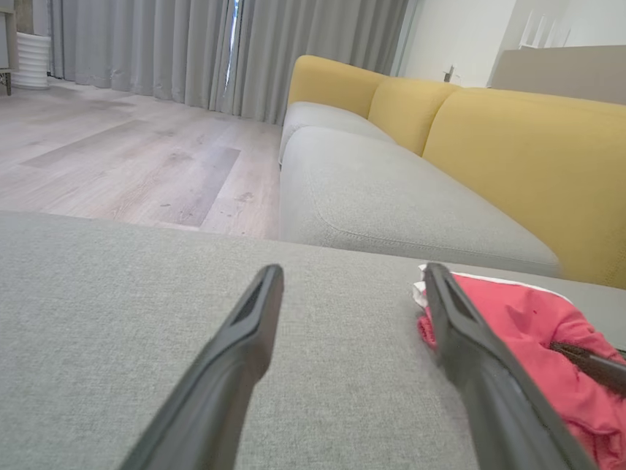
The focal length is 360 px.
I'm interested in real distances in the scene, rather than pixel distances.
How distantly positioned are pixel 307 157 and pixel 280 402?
88.7 cm

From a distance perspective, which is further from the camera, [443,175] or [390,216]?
[443,175]

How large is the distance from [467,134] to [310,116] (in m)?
0.883

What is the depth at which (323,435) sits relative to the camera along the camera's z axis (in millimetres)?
193

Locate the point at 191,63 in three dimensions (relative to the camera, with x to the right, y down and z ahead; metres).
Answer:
(-1.084, -1.539, 3.343)

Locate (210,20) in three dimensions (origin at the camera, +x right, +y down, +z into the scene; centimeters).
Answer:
(-88.0, -186.5, 321.8)

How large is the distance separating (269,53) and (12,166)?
8.239ft

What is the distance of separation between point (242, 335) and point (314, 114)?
1993mm

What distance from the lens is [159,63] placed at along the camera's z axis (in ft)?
10.963

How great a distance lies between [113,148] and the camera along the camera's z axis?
1.837m

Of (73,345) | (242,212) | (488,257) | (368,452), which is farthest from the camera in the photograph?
(242,212)

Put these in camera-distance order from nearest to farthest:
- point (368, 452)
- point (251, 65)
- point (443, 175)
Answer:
point (368, 452) < point (443, 175) < point (251, 65)

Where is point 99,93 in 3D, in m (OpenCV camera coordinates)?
(-1.712, -1.138, 3.053)

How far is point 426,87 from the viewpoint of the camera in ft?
5.873

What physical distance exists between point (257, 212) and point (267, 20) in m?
2.549

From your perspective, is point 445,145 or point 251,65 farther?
point 251,65

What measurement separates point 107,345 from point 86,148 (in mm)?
1857

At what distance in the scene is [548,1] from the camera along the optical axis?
1.575 meters

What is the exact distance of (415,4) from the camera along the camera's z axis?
3050 mm

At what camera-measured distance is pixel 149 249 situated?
1.154 feet

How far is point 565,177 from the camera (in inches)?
30.83

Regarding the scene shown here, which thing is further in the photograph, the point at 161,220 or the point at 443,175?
the point at 161,220

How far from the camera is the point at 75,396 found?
0.193m
